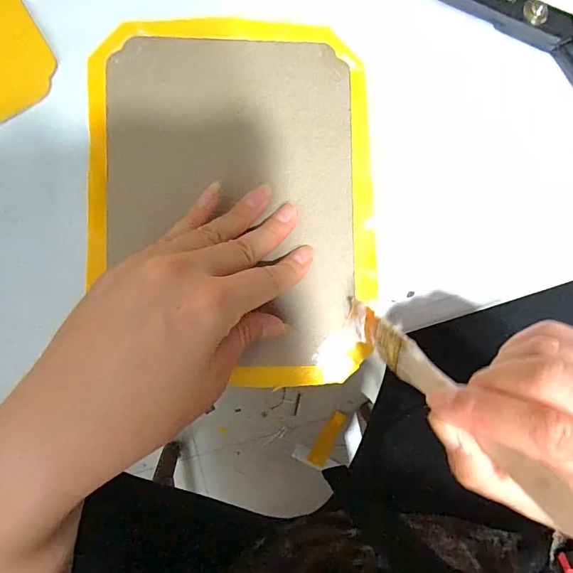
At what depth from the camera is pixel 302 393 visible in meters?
0.954

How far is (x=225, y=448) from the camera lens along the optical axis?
3.022 ft

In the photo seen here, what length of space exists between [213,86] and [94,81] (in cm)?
6.9

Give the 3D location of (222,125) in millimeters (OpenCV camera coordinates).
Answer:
(-40, -99, 245)

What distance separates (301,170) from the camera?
24.5 cm

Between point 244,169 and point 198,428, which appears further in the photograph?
point 198,428

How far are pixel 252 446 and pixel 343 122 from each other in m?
0.840

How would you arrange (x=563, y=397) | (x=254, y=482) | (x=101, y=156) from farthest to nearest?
1. (x=254, y=482)
2. (x=101, y=156)
3. (x=563, y=397)

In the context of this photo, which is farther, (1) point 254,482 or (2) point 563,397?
(1) point 254,482

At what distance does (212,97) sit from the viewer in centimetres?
24.4

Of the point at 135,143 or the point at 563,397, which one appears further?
the point at 135,143

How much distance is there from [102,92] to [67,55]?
35 millimetres

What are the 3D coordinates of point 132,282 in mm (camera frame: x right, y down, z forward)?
(-64, -2, 165)

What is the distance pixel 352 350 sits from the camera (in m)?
0.240

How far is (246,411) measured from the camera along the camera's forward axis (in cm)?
94.0

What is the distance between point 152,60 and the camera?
0.784 ft

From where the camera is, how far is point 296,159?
24.5 centimetres

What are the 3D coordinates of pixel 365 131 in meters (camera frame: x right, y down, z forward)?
(0.049, -0.095, 0.245)

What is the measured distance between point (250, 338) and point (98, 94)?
16.8cm

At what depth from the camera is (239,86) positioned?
246mm

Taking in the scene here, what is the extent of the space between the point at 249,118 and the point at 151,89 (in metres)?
0.061

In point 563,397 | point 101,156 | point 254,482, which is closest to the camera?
point 563,397

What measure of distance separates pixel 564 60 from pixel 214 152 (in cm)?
22.9
